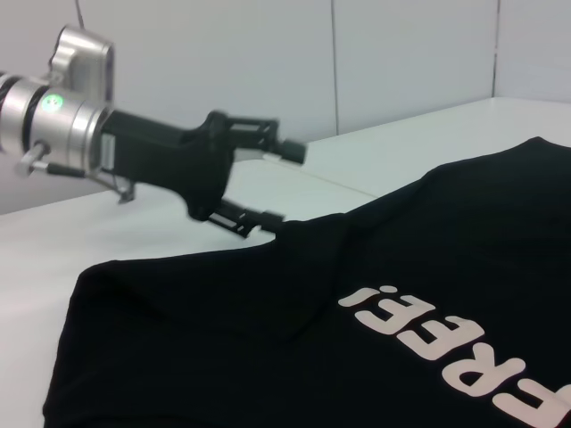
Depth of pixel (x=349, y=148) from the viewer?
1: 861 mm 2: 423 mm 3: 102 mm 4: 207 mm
1
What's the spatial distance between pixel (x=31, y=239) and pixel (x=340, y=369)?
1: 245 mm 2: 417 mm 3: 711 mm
2
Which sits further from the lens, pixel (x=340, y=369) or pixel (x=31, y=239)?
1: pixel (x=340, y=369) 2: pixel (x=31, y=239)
2
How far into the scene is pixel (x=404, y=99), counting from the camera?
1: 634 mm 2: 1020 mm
2
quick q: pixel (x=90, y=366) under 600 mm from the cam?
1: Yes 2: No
1
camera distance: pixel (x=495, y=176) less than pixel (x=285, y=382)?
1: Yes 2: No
2
